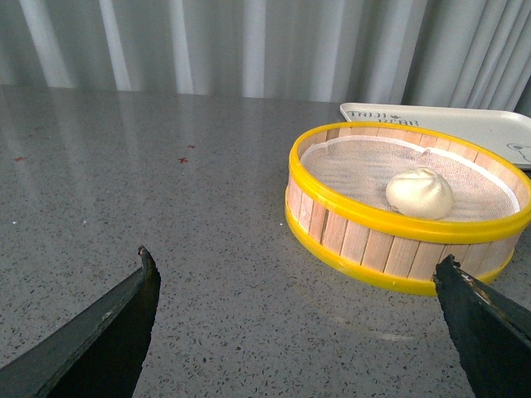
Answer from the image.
1. I need the approach-axis distance from the fingertips to the cream-white bun.
approximately 0.178 metres
2. How far in the gripper's pointing direction does the round wooden steamer basket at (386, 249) lie beyond the fingertips?
approximately 0.119 metres
3. How far is the cream-white bun laterally from where the fingertips are?
0.125 metres right
4. Follow the gripper's pointing line: does it get within 0.05 metres of the round wooden steamer basket?
no
